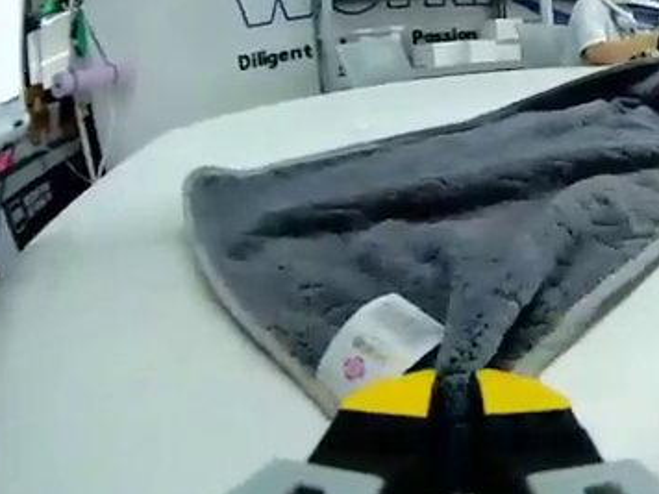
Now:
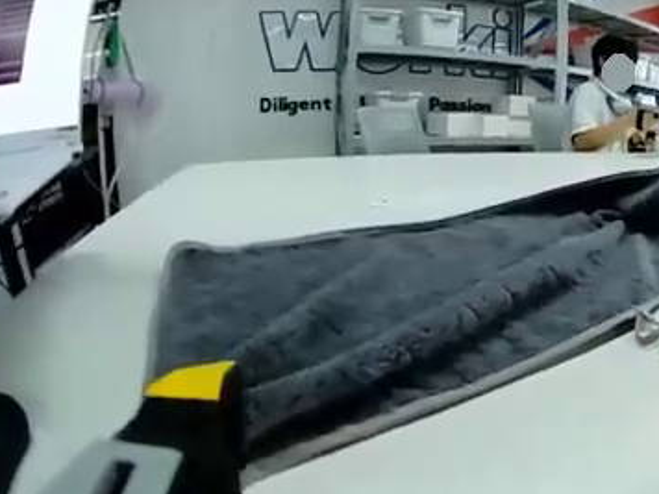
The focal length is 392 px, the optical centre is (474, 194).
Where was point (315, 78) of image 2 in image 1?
[292, 27]
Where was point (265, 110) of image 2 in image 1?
[244, 67]
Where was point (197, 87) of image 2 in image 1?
[171, 58]
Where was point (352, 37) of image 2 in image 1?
out of view
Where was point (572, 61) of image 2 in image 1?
out of view
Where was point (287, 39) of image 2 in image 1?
out of view
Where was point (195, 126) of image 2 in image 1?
[175, 97]
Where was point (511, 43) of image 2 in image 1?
out of view
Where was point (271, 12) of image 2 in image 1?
out of view
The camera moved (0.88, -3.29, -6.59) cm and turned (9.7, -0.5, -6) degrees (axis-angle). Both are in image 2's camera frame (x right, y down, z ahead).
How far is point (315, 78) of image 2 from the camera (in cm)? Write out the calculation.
Match in image 1: (292, 27)
Lens distortion: too large to triangulate
Depth ≈ 244.7 cm
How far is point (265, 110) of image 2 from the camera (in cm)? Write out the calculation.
Match in image 1: (244, 67)
Lens distortion: too large to triangulate
Depth ≈ 232.3 cm
